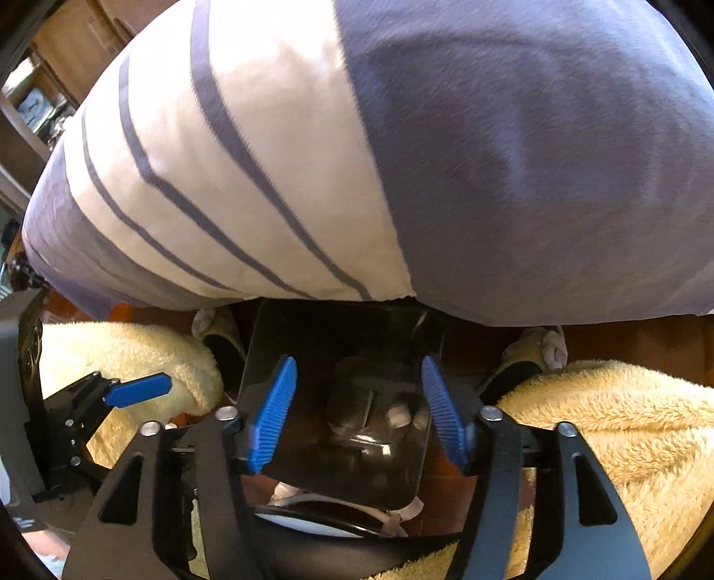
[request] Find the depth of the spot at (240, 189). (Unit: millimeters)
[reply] 101
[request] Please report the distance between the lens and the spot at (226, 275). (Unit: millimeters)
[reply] 187
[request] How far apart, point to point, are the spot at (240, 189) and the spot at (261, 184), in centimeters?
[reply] 1.1
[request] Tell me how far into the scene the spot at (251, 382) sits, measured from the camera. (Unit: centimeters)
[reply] 27.0
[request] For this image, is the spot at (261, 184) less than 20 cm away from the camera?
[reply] yes
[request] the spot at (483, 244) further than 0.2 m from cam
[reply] no
